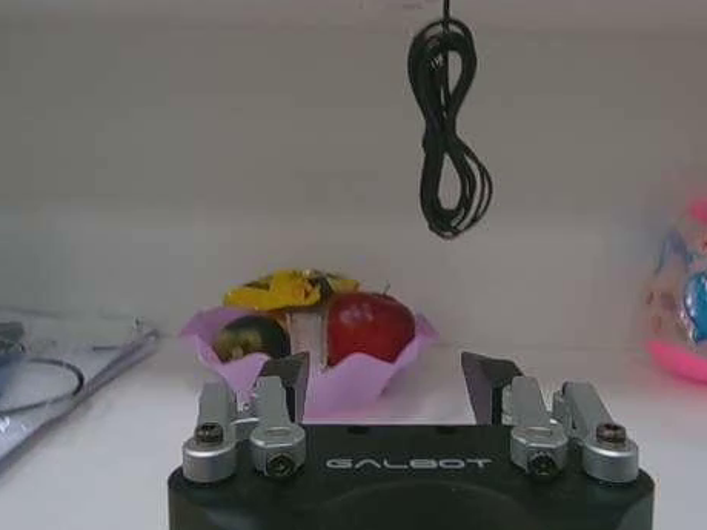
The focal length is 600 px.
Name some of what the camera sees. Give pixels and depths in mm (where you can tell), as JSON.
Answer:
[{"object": "pink paper dish", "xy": [312, 357]}, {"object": "black cable", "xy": [451, 123]}, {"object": "red apple", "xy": [369, 324], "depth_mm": 510}]

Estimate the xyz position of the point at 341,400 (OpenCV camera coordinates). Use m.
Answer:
(-0.009, 0.104, 0.475)

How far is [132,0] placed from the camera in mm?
486

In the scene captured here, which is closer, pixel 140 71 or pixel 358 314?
pixel 358 314

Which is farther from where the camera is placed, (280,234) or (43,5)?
(280,234)

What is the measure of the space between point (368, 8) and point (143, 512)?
1.327ft

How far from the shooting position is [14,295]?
662mm

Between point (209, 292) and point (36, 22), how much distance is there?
12.63 inches

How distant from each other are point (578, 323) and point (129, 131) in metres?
0.513

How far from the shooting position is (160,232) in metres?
0.641

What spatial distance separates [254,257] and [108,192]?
0.168m

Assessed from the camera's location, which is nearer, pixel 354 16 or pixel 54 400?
pixel 54 400

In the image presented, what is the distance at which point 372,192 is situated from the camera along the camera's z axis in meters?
0.623

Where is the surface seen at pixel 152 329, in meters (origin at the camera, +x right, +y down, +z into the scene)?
(-0.214, 0.068, 0.647)

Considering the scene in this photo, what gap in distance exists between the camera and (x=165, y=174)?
2.057 ft

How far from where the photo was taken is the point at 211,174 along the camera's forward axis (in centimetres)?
62.5

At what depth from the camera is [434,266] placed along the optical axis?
637mm

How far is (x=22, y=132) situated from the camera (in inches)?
24.53
